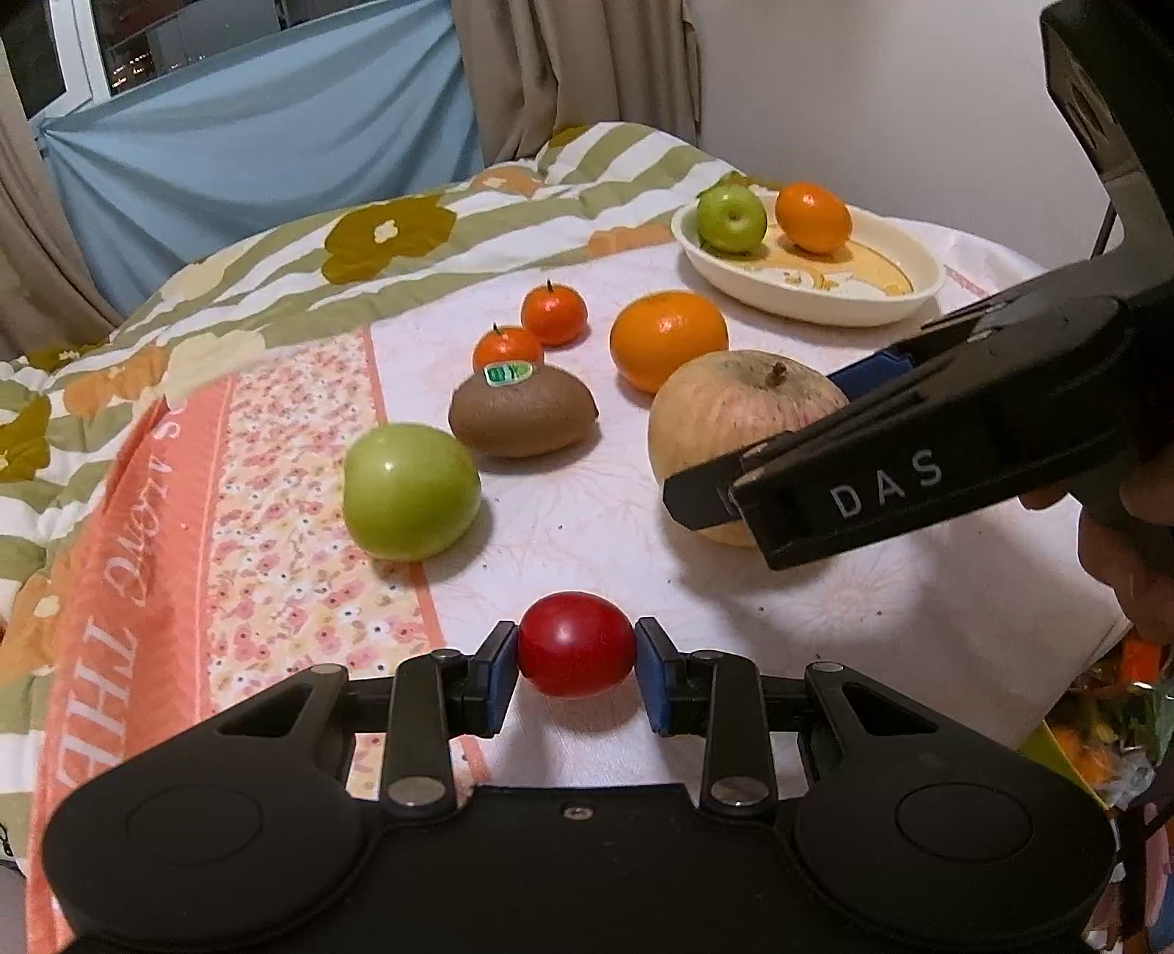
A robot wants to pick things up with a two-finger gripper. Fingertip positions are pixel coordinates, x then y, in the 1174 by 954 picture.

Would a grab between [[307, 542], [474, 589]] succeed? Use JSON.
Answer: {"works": false, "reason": "slips"}

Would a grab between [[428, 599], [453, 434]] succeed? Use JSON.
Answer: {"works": true}

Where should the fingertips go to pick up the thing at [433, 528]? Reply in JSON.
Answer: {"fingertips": [[332, 554], [504, 470]]}

